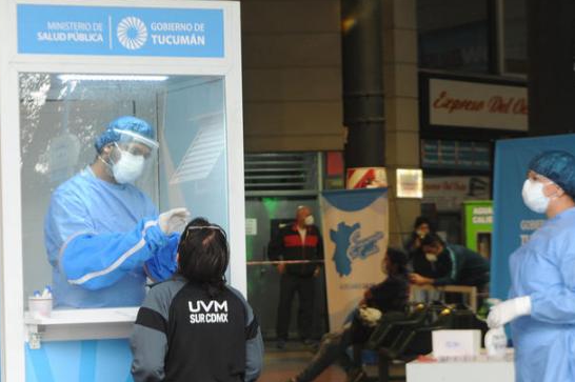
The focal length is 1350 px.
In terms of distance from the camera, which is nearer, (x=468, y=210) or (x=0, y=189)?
(x=0, y=189)

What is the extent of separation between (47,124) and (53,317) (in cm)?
85

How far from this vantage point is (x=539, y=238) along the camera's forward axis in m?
5.89

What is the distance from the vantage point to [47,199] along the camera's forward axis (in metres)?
5.84

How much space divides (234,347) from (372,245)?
9110 mm

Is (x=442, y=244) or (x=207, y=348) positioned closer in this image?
(x=207, y=348)

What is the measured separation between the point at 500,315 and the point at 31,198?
2.06 meters

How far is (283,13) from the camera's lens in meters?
17.7

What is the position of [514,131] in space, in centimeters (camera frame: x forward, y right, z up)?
(2044, 339, 89)

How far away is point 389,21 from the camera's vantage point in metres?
18.5

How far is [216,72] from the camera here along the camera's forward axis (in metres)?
5.92

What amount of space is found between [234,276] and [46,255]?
833 millimetres

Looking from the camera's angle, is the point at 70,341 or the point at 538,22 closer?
the point at 70,341

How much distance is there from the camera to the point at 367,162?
16.4 metres

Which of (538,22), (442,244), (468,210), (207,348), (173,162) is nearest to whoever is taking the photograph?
(207,348)

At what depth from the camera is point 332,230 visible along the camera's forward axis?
14.6m

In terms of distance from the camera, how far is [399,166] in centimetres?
1831

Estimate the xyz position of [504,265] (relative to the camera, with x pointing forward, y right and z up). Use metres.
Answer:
(9.74, 1.55, -0.54)

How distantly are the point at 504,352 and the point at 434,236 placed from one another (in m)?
7.01

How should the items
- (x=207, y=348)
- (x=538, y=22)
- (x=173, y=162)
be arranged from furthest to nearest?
(x=538, y=22), (x=173, y=162), (x=207, y=348)

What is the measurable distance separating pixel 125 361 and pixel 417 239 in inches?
340

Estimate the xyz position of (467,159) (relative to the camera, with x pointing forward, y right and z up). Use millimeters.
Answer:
(19856, 2611, 457)

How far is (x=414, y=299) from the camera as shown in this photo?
46.9ft
